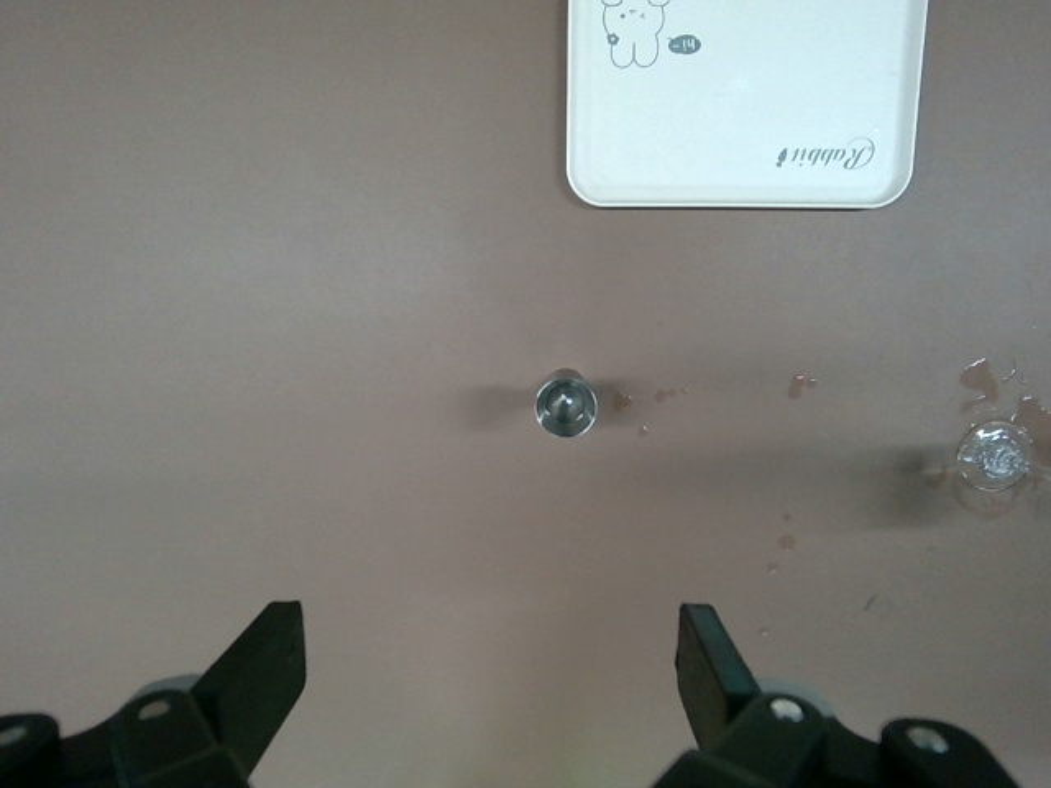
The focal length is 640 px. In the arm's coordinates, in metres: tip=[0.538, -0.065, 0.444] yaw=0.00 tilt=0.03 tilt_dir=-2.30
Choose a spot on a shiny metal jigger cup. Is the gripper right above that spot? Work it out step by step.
Shiny metal jigger cup: at (567, 403)
Spot straight below the gripper: (530, 413)
Error right in the picture ≈ 0.033 m
Error up in the picture ≈ 0.017 m
Picture right, in the arm's axes = (cos(yaw), sin(yaw)) = (cos(0.00), sin(0.00)) = (1.000, 0.000)
Picture up, in the arm's axes = (-sin(yaw), cos(yaw)) = (0.000, 1.000)
Move = error right * picture right + error up * picture up = 0.033 * (1.000, 0.000) + 0.017 * (0.000, 1.000) = (0.033, 0.017) m
New position = tip + move = (0.538, -0.065) + (0.033, 0.017) = (0.571, -0.048) m
Length of the move = sqrt(0.033^2 + 0.017^2) = 0.037 m
Lined up (within 0.02 m)? 0.037 >= 0.02, so no
